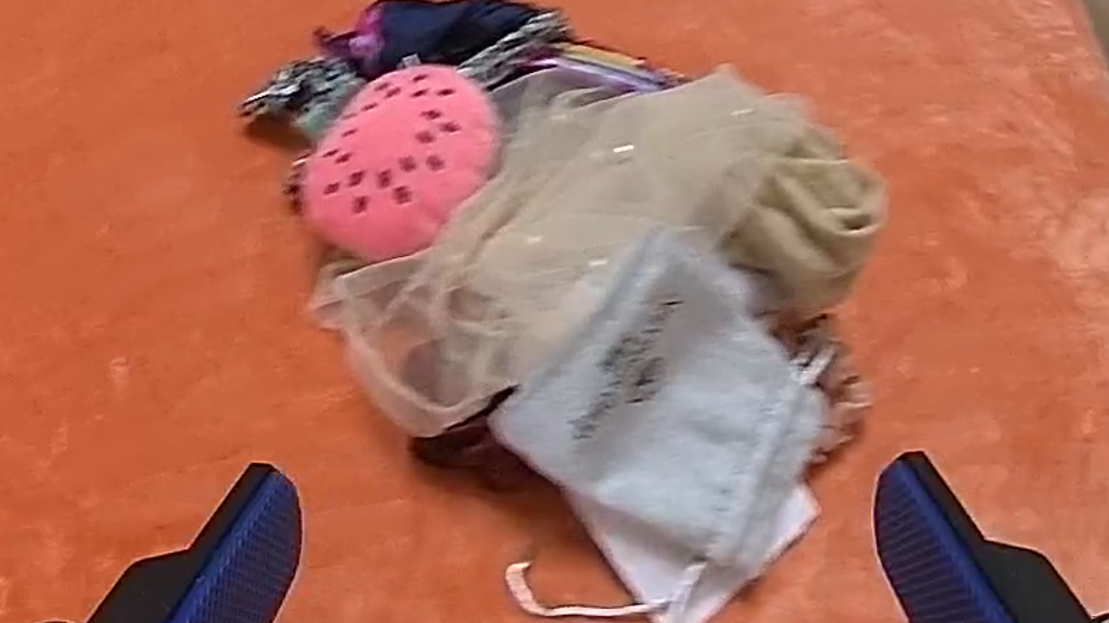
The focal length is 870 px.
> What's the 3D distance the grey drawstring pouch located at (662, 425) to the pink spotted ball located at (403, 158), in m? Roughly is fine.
0.12
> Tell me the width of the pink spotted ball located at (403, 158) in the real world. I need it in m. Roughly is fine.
0.08
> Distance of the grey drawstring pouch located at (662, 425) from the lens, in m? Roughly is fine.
0.25
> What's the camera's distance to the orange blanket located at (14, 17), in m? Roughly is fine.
0.36
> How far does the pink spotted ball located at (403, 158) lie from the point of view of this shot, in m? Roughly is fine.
0.28
